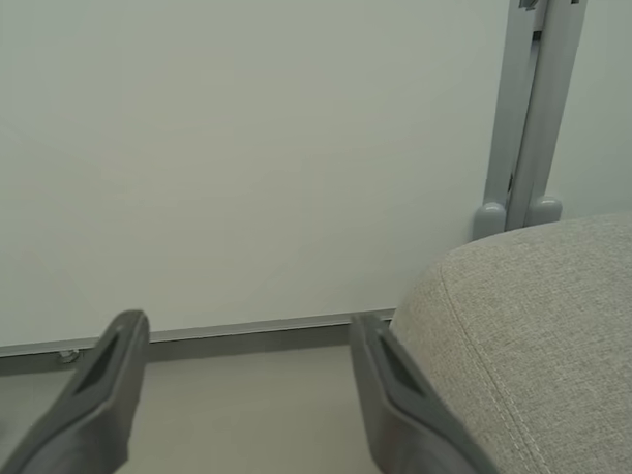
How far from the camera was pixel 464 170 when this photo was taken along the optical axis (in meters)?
0.69

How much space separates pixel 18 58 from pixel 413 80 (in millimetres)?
455

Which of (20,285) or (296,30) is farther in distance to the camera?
(20,285)

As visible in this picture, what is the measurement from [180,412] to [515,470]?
54.7cm

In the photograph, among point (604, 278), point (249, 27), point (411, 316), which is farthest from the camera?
point (249, 27)

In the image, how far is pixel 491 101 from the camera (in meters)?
0.65

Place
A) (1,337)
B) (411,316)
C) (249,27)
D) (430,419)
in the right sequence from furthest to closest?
(1,337) → (249,27) → (411,316) → (430,419)

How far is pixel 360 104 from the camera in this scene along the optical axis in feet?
2.07

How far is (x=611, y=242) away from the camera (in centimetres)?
38.9

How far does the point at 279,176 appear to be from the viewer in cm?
66.0

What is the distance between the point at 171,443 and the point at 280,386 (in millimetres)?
181

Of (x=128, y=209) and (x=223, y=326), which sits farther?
(x=223, y=326)

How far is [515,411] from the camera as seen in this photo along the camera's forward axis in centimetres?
29.1

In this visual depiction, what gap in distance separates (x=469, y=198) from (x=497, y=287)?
350 millimetres

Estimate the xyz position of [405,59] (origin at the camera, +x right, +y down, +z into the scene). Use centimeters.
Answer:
(9.9, -19.9, 61.6)

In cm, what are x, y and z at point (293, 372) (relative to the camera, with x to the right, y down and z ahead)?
(-3.4, 20.9, 77.2)

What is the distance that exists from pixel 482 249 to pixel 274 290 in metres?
0.37

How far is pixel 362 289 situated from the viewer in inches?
29.80

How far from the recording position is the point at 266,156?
645mm

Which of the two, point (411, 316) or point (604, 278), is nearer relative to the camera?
point (604, 278)

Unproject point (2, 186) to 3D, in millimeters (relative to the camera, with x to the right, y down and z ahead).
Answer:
(-407, -68, 613)

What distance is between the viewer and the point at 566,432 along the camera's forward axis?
26.7 cm

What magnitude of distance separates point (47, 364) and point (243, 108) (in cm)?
56.2
